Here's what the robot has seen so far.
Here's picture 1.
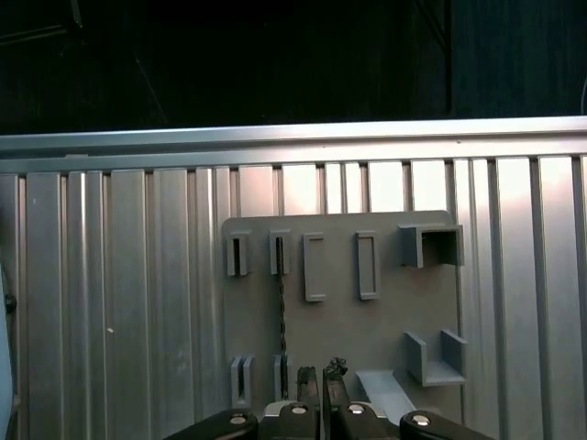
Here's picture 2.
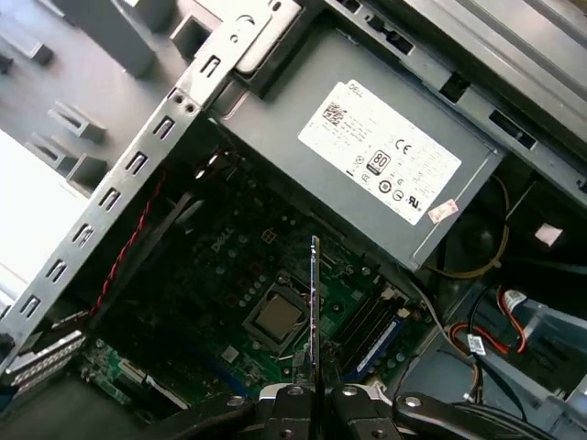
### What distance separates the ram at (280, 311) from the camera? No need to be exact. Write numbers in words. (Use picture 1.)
three hundred twenty-five millimetres

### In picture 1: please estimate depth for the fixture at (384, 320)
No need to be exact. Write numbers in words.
three hundred twenty-four millimetres

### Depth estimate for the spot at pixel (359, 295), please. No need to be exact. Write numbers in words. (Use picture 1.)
three hundred twenty-four millimetres

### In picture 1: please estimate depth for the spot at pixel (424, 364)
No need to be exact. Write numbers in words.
two hundred eighty-six millimetres

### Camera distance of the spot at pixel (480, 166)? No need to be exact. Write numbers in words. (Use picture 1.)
three hundred thirty-four millimetres

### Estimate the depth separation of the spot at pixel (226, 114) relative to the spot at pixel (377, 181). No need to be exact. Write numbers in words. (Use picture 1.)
seven hundred fifty-five millimetres

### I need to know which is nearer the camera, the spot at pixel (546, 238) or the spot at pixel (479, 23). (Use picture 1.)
the spot at pixel (546, 238)

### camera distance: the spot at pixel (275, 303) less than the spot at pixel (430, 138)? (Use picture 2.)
no

